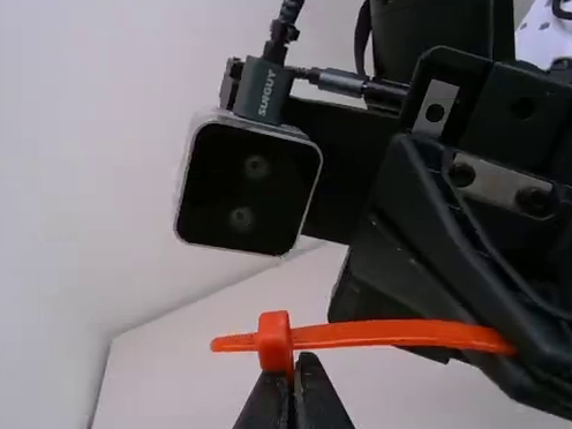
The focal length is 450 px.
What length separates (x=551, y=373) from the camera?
0.249 ft

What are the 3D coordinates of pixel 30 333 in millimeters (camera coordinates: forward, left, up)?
(713, 406, -190)

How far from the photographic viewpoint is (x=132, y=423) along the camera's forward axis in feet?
2.294

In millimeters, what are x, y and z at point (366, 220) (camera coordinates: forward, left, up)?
(140, -25, -2)

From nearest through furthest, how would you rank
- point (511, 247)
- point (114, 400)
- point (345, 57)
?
1. point (511, 247)
2. point (114, 400)
3. point (345, 57)

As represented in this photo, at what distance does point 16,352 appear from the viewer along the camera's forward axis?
2.161 ft

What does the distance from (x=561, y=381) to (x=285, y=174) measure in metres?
0.091

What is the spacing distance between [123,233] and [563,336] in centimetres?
88.7

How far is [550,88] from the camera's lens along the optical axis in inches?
5.32

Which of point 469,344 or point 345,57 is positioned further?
point 345,57

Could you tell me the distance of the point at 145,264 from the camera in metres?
0.918

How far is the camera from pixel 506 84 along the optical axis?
13.7 centimetres

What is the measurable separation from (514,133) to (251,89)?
0.270 feet

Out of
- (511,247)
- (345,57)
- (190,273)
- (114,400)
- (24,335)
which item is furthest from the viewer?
(190,273)

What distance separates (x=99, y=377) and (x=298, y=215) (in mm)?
856

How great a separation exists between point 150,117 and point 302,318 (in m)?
0.452

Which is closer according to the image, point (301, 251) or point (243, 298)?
point (243, 298)

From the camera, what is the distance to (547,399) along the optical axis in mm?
82

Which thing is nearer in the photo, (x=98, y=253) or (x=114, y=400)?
(x=114, y=400)

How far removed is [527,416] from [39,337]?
707 mm

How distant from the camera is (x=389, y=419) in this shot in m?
0.538

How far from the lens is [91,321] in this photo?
92.3 centimetres

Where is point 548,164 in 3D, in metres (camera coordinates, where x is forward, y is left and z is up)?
(0.137, -0.081, 0.015)
